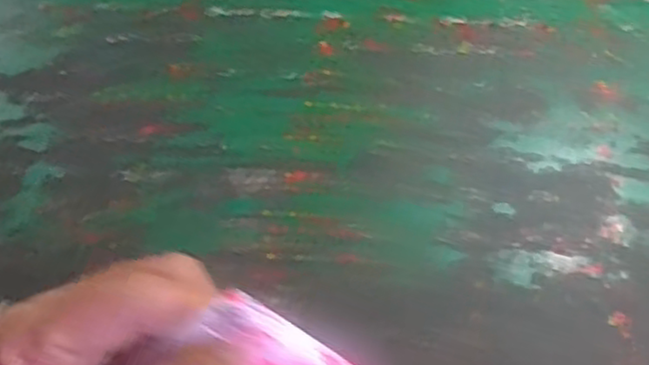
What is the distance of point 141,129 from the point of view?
2.726 feet

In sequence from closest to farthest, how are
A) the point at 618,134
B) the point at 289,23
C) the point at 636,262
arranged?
the point at 636,262 < the point at 618,134 < the point at 289,23

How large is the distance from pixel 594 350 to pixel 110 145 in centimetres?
56.9

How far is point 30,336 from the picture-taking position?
0.256 metres

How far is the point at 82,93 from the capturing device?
0.878m

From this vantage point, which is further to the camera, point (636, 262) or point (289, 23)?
point (289, 23)

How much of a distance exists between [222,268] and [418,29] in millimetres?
378

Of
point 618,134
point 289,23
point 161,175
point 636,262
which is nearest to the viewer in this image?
point 636,262

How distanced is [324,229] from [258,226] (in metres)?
0.071

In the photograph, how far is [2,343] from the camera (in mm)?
252

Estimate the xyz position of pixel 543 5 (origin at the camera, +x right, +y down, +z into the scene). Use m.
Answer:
(0.282, -0.229, 0.843)

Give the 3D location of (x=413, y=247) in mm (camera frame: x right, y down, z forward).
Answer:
(92, 66, 699)

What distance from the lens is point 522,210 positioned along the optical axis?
699 mm

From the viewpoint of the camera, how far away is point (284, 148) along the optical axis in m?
0.791

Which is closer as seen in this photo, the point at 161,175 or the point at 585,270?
the point at 585,270

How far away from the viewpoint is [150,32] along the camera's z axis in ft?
3.056

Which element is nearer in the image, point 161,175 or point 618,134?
point 618,134

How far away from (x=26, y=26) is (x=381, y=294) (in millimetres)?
596

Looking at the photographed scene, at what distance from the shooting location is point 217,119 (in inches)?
32.57

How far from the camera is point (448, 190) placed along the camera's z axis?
72.8 cm

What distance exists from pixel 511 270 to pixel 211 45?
0.482m

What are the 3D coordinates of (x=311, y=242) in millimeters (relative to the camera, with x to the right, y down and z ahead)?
(-10, 61, 726)

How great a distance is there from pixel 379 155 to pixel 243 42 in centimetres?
26.5
